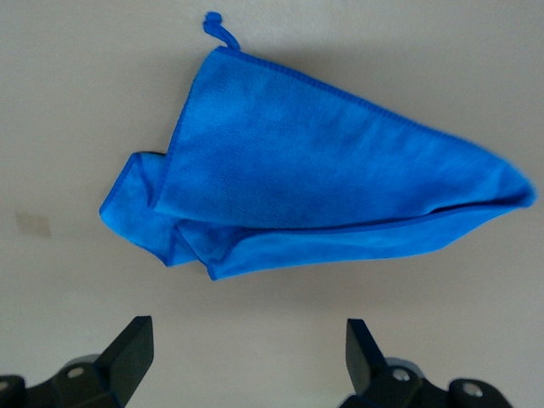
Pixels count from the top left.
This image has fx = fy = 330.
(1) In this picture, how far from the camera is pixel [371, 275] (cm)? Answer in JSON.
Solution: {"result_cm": 31.6}
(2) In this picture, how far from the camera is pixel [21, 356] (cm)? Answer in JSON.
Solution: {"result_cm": 38.7}
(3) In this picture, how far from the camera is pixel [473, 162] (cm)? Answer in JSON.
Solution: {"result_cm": 25.7}
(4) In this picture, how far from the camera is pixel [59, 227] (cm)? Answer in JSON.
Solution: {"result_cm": 30.4}
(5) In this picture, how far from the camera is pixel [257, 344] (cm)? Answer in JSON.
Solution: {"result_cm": 36.4}
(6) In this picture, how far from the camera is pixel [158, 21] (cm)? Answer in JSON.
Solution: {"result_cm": 22.4}
